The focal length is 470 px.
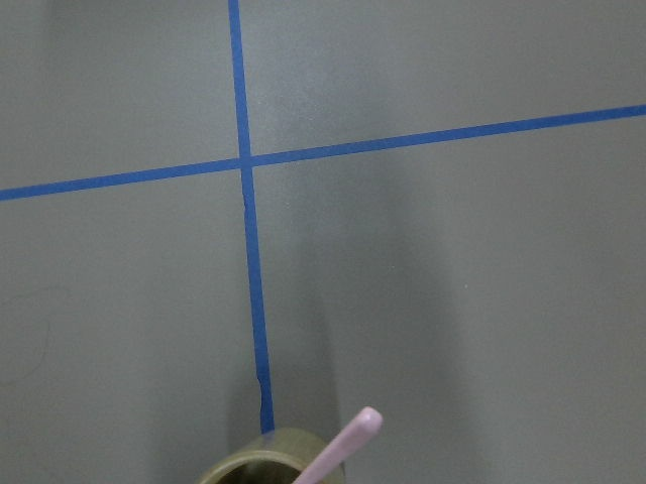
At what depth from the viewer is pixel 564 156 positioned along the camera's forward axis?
396mm

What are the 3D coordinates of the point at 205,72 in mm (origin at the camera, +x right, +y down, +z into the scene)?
(-111, -157, 435)

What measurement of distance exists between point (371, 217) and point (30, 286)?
28.7cm

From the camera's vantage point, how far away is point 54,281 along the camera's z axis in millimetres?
384

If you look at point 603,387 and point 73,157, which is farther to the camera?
point 73,157

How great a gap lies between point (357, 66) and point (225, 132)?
136mm

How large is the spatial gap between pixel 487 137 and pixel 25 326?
414 millimetres

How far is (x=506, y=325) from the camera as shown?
1.177 ft

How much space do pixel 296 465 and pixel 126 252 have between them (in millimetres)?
241

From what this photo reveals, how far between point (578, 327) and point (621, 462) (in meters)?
0.096

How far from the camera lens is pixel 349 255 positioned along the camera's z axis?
380mm

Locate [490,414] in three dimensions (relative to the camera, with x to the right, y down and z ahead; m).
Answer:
(0.121, 0.128, 0.341)

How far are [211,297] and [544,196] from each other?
286mm

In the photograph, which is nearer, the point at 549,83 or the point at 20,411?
the point at 20,411

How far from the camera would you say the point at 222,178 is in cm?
40.4

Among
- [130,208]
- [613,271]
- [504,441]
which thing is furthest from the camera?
[130,208]

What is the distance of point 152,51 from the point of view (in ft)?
1.455

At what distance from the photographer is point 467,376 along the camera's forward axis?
0.350m

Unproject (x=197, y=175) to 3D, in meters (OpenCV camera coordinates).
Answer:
(-0.110, -0.056, 0.405)

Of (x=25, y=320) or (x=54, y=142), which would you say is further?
(x=54, y=142)

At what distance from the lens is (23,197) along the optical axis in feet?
1.334

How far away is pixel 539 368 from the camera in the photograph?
349mm

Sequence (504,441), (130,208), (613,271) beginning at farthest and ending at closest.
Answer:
(130,208)
(613,271)
(504,441)
